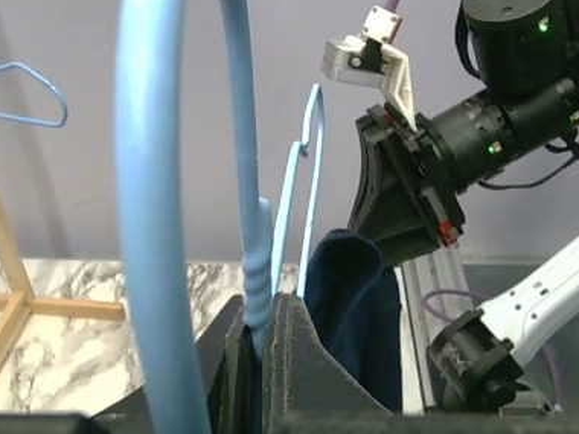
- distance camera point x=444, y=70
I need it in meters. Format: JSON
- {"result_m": 0.758}
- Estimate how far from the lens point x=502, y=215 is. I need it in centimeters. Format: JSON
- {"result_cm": 89.2}
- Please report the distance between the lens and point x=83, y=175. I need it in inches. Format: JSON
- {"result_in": 34.4}
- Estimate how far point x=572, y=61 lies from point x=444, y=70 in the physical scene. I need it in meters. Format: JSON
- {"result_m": 0.378}
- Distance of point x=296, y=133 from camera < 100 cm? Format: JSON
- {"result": true}
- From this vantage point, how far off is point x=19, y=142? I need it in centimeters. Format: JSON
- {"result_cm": 84.2}
